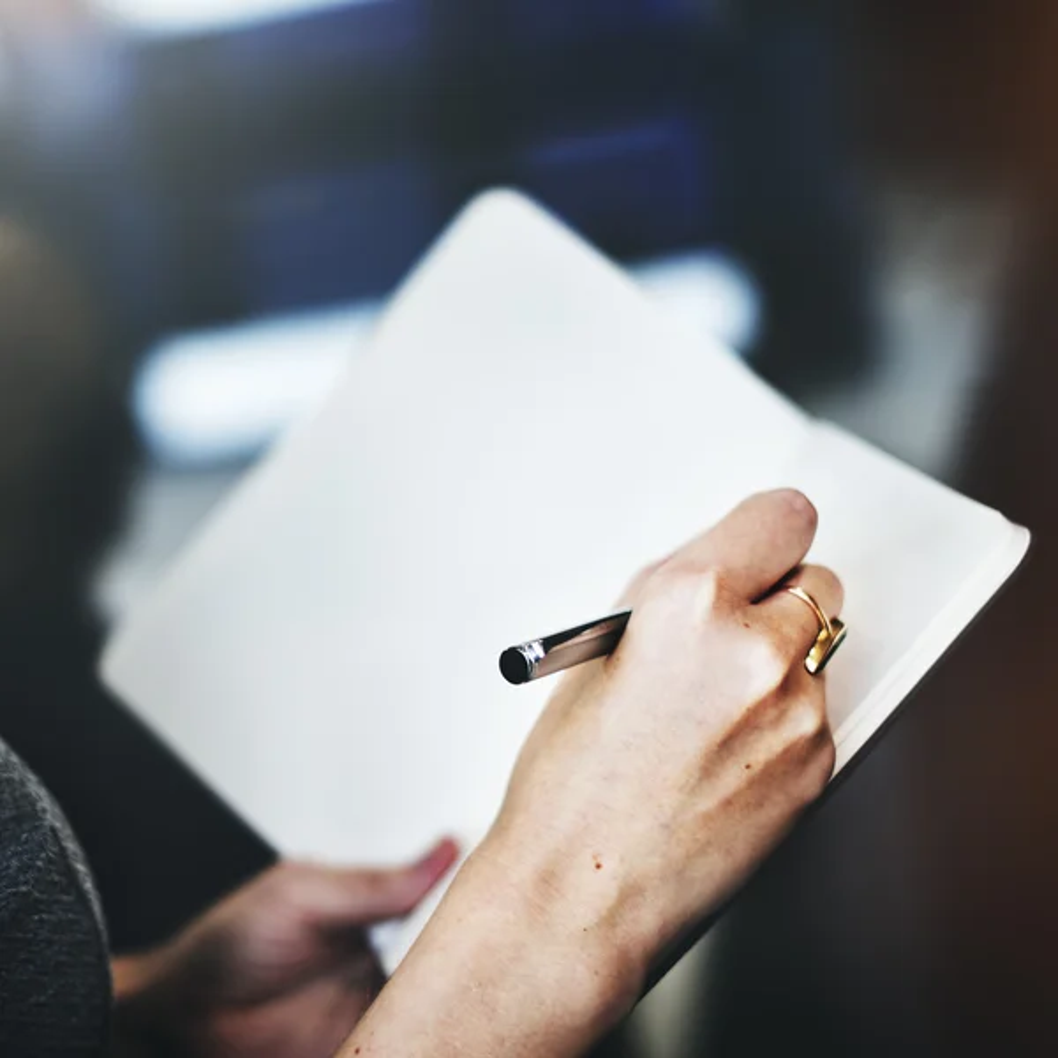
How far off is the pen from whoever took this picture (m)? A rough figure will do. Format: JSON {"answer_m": 0.43}
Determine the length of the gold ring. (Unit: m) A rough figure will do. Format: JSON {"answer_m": 0.02}
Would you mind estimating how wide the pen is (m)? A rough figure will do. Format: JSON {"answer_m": 0.01}
